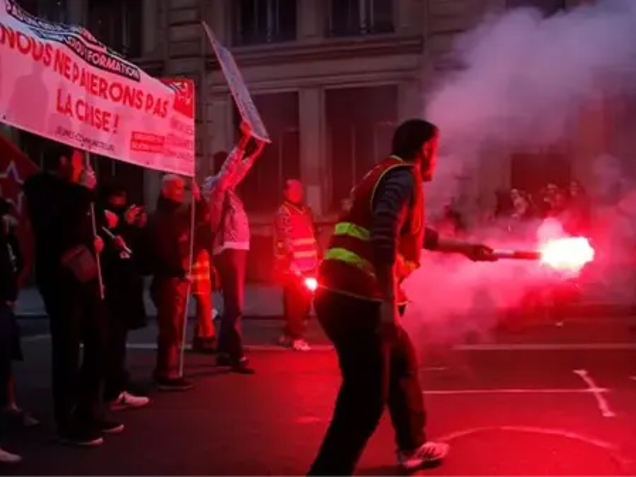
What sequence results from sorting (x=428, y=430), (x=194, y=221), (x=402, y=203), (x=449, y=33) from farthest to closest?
(x=449, y=33)
(x=194, y=221)
(x=428, y=430)
(x=402, y=203)

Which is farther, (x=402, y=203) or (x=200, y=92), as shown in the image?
(x=200, y=92)

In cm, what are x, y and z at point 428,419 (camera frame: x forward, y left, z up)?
(596, -75, -123)

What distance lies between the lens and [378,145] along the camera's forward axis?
1780cm

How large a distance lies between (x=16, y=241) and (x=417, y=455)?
3.23 m

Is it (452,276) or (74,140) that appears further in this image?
(452,276)

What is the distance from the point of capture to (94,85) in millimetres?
6113

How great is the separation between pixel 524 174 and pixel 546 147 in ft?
7.87

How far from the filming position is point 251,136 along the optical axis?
7941 millimetres

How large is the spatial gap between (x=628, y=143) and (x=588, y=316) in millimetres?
2685

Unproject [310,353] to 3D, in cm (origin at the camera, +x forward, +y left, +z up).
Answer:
(901, 7, -118)

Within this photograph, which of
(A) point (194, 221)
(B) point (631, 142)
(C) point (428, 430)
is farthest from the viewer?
(B) point (631, 142)

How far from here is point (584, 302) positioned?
12.2 meters

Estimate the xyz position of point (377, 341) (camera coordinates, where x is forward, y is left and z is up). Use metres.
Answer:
(4.21, -0.29, -0.50)

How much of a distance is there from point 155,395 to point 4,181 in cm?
258

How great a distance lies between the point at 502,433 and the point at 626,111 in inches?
185

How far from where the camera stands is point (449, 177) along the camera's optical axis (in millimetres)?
9609

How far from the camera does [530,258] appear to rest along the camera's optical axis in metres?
4.83

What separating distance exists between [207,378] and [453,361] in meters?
2.30

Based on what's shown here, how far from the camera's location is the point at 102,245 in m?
5.87

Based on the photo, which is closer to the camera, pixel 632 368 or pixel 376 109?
pixel 632 368

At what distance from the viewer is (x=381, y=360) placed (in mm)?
4219

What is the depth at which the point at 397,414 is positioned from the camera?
4824 mm
